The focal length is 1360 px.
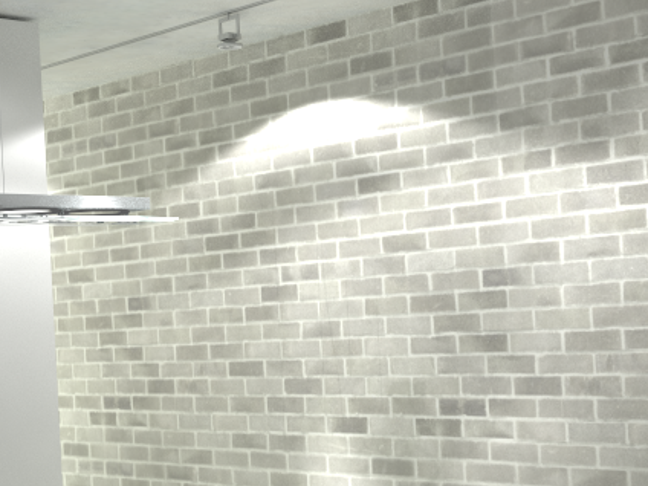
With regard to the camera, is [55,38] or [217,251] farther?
[217,251]

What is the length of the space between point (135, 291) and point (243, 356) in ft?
3.02

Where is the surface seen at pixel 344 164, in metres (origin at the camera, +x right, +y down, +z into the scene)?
(0.09, -0.35, 6.02)

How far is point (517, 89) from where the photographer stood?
5314mm

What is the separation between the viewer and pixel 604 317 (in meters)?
5.01

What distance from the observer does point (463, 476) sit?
5.51m

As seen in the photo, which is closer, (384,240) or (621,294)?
(621,294)

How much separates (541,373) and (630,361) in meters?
0.41

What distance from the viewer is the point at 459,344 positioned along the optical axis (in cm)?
553

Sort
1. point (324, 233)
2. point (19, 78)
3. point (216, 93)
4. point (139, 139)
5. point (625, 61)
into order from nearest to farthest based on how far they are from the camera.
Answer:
1. point (625, 61)
2. point (19, 78)
3. point (324, 233)
4. point (216, 93)
5. point (139, 139)

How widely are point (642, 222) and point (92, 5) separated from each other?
237 centimetres

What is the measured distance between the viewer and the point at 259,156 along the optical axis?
6.43m

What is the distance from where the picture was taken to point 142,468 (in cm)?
711

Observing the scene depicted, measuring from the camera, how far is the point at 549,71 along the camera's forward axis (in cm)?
520

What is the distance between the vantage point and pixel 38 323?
5.65 metres

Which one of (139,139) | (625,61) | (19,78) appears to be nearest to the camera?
(625,61)

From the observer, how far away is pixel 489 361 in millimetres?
5415

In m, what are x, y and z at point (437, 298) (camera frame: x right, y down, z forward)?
(0.47, 0.23, 5.62)

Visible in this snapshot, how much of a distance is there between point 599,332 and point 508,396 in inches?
20.4

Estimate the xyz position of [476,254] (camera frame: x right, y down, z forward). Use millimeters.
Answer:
(617, 47, 5469)

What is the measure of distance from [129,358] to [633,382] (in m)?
3.14

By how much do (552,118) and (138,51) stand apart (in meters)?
2.26

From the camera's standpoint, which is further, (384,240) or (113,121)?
(113,121)
